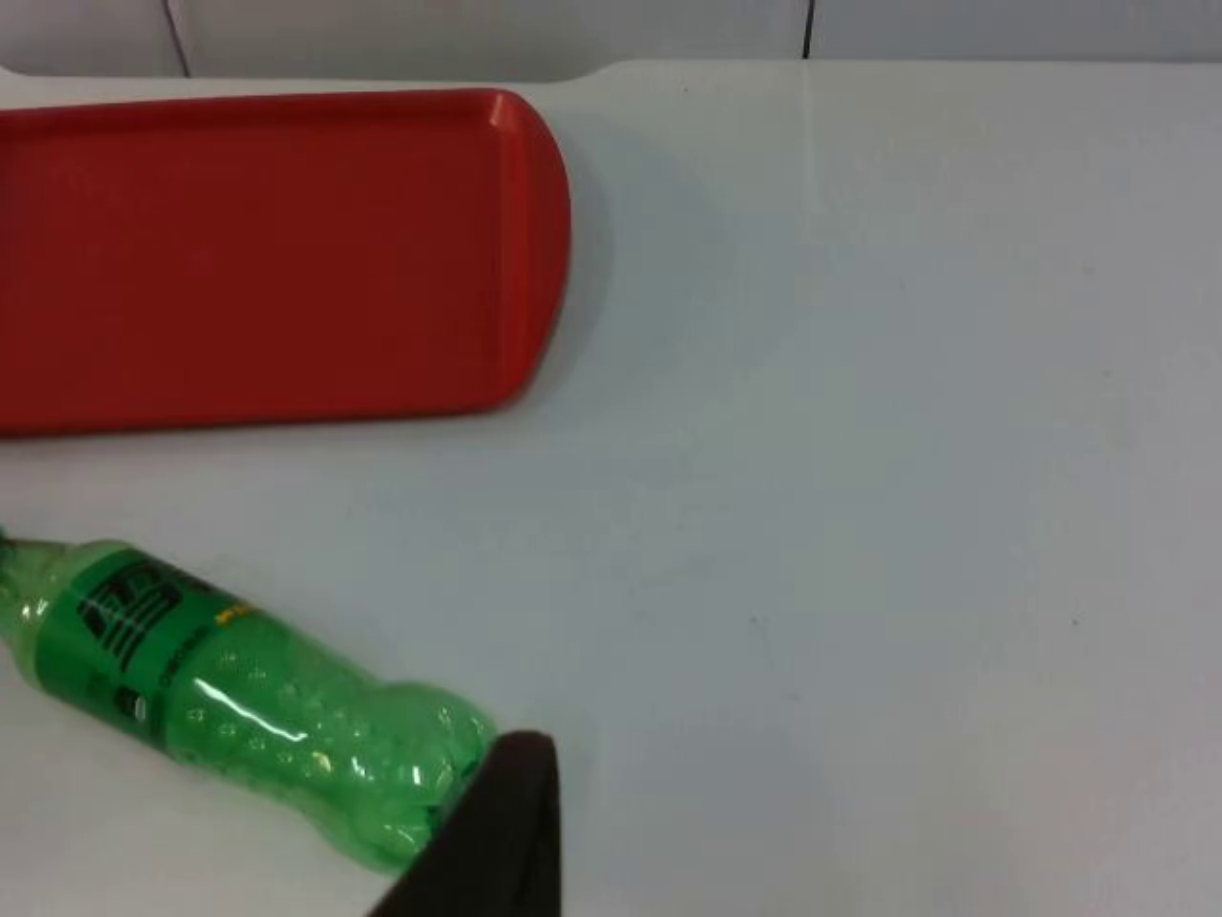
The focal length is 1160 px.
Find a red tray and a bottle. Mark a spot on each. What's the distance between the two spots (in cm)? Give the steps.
Red tray: at (277, 256), depth: about 61.1 cm
Bottle: at (107, 629), depth: about 39.7 cm
Gap across the image: about 16.9 cm
Depth gap = 61.1 - 39.7 = 21.4 cm
Total distance = sqrt(gap across the image^2 + depth gap^2) = sqrt(16.9^2 + 21.4^2) = 27.3 cm
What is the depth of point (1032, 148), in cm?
66.1
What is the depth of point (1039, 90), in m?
0.698
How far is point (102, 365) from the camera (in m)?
0.559
